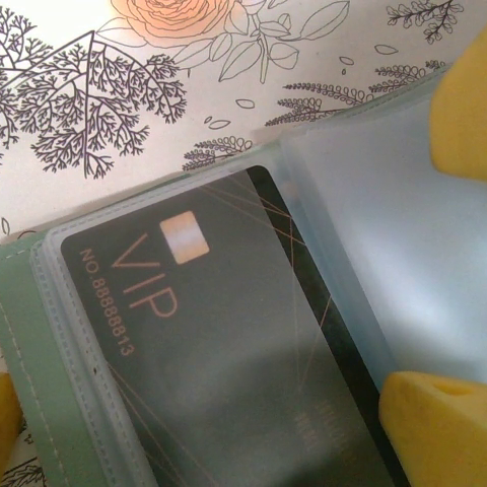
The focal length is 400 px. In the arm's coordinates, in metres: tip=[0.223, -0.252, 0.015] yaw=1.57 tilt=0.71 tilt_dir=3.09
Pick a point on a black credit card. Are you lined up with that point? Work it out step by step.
Black credit card: at (215, 336)
Going straight down, the gripper lands at: (215, 388)
Gap right in the image ≈ 0.000 m
Gap up in the image ≈ 0.012 m
Image right, in the arm's axes = (cos(yaw), sin(yaw)) = (cos(1.57), sin(1.57)) = (0.001, 1.000)
Image up, in the arm's axes = (-sin(yaw), cos(yaw)) = (-1.000, 0.001)
Move = gap right × image right + gap up × image up = 0.000 × (0.001, 1.000) + 0.012 × (-1.000, 0.001) = (-0.012, 0.000) m
Target = tip + move = (0.223, -0.252) + (-0.012, 0.000) = (0.211, -0.252) m
Distance to move = √((-0.012)² + 0.000²) = 0.012 m
Lined up (within 0.02 m)? 0.012 < 0.02, so yes
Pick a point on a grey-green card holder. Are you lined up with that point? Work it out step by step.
Grey-green card holder: at (17, 336)
Going straight down, the gripper lands at: (215, 388)
Gap right in the image ≈ -0.045 m
Gap up in the image ≈ 0.012 m
Image right, in the arm's axes = (cos(yaw), sin(yaw)) = (cos(1.57), sin(1.57)) = (0.001, 1.000)
Image up, in the arm's axes = (-sin(yaw), cos(yaw)) = (-1.000, 0.001)
Move = gap right × image right + gap up × image up = -0.045 × (0.001, 1.000) + 0.012 × (-1.000, 0.001) = (-0.012, -0.045) m
Target = tip + move = (0.223, -0.252) + (-0.012, -0.045) = (0.211, -0.297) m
Distance to move = √((-0.012)² + (-0.045)²) = 0.047 m
Lined up (within 0.02 m)? 0.047 ≥ 0.02, so no
